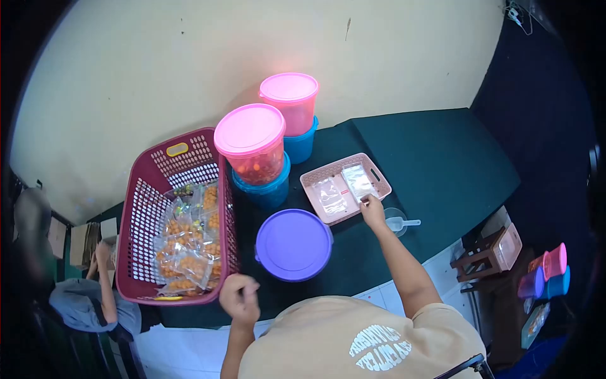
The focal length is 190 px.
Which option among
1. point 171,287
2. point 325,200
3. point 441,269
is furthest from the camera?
point 441,269

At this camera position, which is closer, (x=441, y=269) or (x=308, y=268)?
(x=308, y=268)

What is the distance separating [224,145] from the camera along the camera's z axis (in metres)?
0.501

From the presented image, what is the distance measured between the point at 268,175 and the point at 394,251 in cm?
43.2

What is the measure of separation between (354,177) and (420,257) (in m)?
0.492

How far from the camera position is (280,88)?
0.591 meters

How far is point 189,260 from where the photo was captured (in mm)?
511

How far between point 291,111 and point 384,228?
0.511m

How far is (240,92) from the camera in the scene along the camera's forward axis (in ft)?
2.233

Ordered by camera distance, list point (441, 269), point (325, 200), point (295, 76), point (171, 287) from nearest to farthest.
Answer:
1. point (171, 287)
2. point (295, 76)
3. point (325, 200)
4. point (441, 269)

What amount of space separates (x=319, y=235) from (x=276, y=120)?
1.121 feet

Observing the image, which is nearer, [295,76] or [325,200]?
[295,76]

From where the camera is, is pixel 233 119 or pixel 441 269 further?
pixel 441 269

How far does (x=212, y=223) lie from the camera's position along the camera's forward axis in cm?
59.9

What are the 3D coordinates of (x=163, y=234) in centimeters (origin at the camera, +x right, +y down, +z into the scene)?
(-57.9, 17.0, 61.7)

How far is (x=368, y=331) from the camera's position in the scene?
0.212m

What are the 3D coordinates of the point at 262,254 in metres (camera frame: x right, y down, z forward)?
(-0.120, 0.169, 0.501)

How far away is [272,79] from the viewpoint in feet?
1.981

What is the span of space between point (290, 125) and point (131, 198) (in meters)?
0.686

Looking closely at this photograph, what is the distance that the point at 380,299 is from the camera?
1265 millimetres

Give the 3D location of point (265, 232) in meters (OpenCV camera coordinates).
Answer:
(-0.115, 0.112, 0.530)

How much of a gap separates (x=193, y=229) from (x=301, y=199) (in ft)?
1.443

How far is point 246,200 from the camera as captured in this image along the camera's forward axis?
0.736 metres
